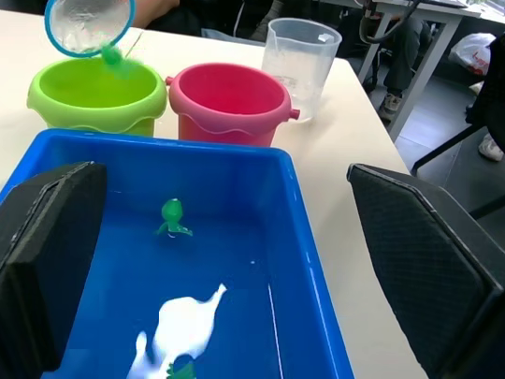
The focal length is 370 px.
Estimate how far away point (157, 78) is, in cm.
31.9
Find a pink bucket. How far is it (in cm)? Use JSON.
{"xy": [215, 114], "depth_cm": 28.2}
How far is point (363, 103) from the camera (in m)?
0.546
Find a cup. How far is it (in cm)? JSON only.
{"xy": [300, 49], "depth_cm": 40.6}
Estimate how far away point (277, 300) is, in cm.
23.4
